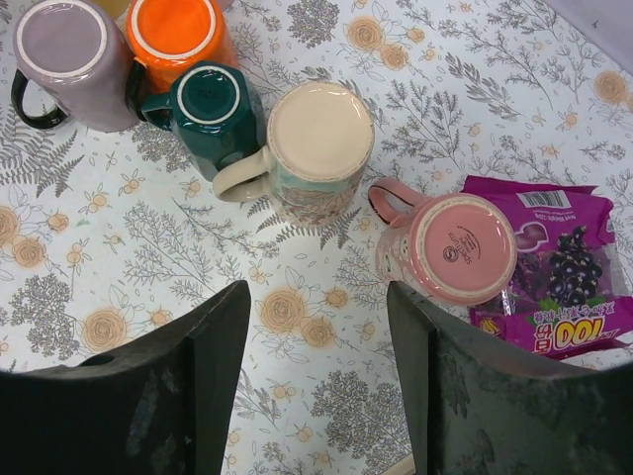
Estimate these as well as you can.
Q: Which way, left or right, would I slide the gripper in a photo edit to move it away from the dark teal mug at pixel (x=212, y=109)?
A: Right
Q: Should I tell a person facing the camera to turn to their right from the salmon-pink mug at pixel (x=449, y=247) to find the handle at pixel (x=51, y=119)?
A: Yes
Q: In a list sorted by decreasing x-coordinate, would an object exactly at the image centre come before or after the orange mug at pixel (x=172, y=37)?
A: Before
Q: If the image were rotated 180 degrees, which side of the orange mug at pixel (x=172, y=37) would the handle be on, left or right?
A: Right
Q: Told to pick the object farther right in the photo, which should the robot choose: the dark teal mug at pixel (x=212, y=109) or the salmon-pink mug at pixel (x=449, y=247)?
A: The salmon-pink mug
